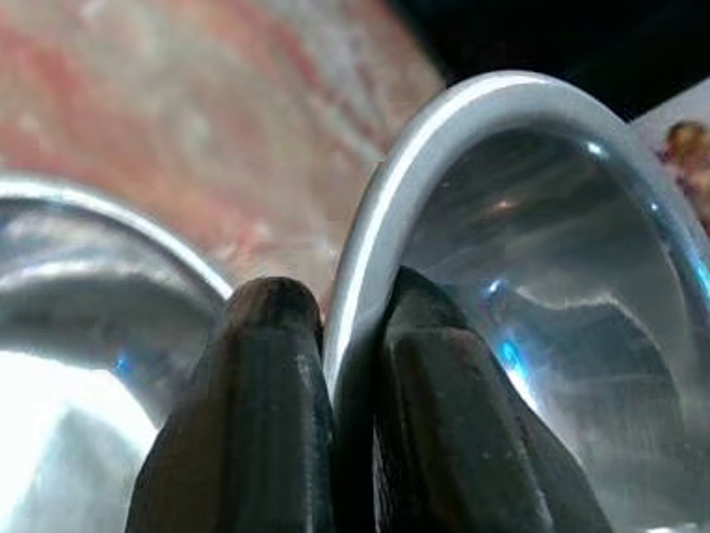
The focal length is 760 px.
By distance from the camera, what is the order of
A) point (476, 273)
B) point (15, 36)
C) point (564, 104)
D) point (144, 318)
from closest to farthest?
1. point (564, 104)
2. point (476, 273)
3. point (144, 318)
4. point (15, 36)

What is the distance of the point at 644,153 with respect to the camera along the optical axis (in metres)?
0.146

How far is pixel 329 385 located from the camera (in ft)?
0.259

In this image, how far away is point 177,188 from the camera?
0.329 m

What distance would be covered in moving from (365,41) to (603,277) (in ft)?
1.877

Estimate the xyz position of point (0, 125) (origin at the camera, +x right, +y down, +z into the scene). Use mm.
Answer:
(-128, -51, 258)

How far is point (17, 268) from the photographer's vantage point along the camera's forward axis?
0.617ft

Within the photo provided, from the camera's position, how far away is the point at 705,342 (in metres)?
0.160

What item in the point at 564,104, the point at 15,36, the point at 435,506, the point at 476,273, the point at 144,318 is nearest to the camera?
the point at 435,506

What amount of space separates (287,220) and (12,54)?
0.540ft

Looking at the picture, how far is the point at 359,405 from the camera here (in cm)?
8.1

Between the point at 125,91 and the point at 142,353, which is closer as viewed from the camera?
the point at 142,353

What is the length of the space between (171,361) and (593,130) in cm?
13.5

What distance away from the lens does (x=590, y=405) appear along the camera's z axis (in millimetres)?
165

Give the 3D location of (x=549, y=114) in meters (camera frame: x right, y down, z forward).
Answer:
(0.031, -0.025, 0.126)

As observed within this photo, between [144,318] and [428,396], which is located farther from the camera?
[144,318]

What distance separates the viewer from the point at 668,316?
0.161 meters

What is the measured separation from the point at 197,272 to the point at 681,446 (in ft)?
0.433

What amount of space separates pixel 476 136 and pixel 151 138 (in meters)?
0.249

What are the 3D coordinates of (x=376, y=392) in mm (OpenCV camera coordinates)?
(2, 13, 81)

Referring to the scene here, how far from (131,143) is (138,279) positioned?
0.126 m

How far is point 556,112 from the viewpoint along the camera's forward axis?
12.7cm

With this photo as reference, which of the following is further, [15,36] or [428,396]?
[15,36]
